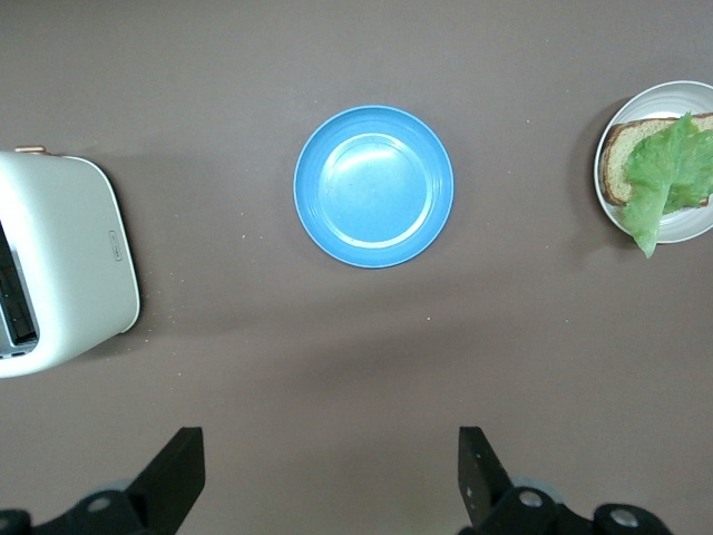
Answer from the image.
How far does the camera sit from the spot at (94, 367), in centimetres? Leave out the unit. 59.6
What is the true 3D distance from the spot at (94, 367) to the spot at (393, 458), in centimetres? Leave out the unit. 44.3
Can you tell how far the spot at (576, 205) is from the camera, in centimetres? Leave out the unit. 57.0
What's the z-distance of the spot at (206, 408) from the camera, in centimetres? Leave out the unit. 60.9
